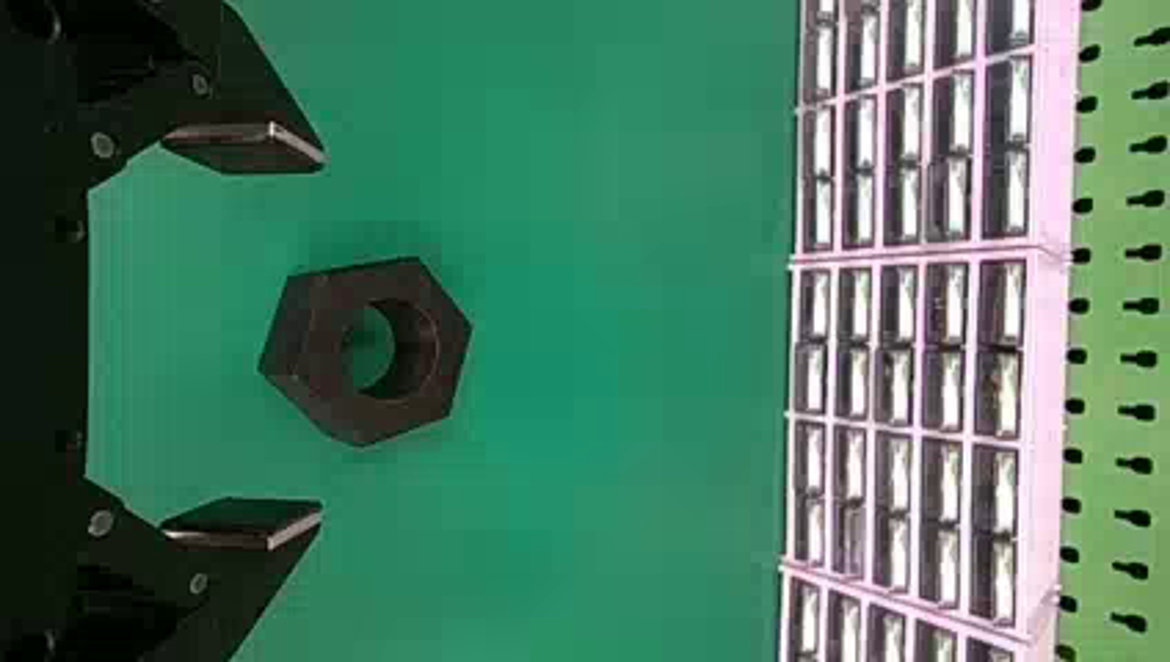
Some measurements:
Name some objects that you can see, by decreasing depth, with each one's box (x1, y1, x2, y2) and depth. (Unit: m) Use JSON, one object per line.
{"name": "green perforated board", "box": [1057, 0, 1170, 662], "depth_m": 0.564}
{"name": "pink storage rack", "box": [778, 0, 1079, 662], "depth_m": 0.544}
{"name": "green perforated board", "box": [91, 0, 797, 662], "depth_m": 0.449}
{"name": "black hexagonal nut", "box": [259, 257, 472, 447], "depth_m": 0.262}

